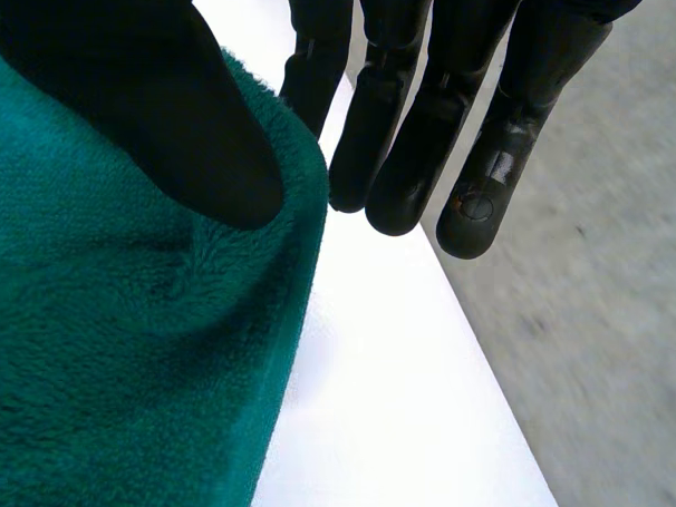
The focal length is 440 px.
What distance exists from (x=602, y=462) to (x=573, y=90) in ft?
1.404

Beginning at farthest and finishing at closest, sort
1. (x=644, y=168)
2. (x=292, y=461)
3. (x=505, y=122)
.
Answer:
(x=644, y=168) > (x=292, y=461) > (x=505, y=122)

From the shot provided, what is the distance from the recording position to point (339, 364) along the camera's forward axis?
38.7cm

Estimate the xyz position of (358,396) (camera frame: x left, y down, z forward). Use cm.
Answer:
(-1.8, 12.5, 38.8)

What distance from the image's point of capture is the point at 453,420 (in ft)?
1.522

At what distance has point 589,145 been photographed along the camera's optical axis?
1.656 ft

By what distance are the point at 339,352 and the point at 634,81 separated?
433 mm

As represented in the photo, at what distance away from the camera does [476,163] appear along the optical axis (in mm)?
129

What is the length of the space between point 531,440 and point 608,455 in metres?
0.080

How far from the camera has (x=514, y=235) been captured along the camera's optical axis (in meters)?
0.555

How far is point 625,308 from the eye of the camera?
0.486 m

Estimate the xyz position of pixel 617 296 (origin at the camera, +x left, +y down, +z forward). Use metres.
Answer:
(-0.310, 0.048, 0.490)

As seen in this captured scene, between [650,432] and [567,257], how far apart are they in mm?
202

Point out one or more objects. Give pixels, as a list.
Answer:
- towel (121, 350)

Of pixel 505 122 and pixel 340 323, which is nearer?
pixel 505 122

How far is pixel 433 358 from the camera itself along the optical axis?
0.492 m

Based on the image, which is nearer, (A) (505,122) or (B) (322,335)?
(A) (505,122)

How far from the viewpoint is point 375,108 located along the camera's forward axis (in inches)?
5.87
